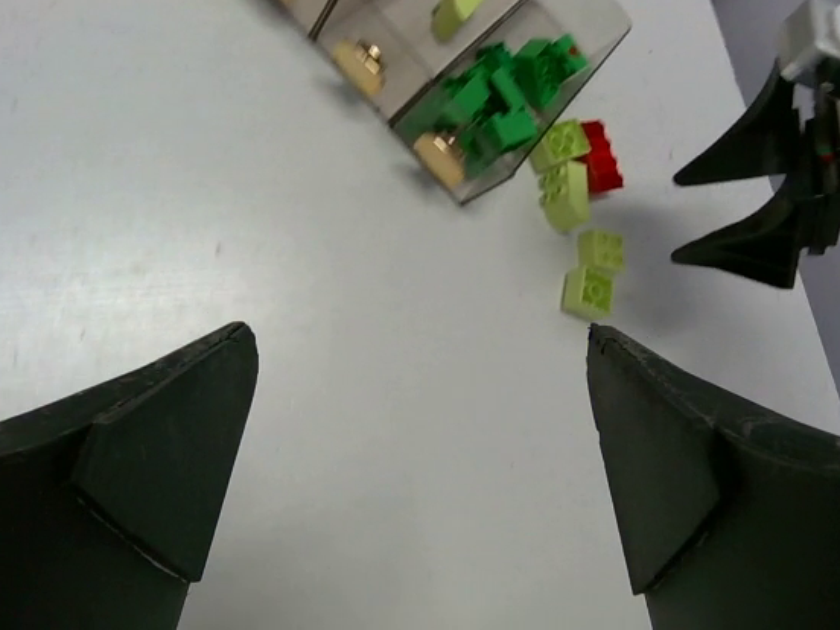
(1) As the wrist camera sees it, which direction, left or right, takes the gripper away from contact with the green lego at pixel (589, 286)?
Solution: left
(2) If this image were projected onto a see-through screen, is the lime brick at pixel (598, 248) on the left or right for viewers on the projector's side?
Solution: right
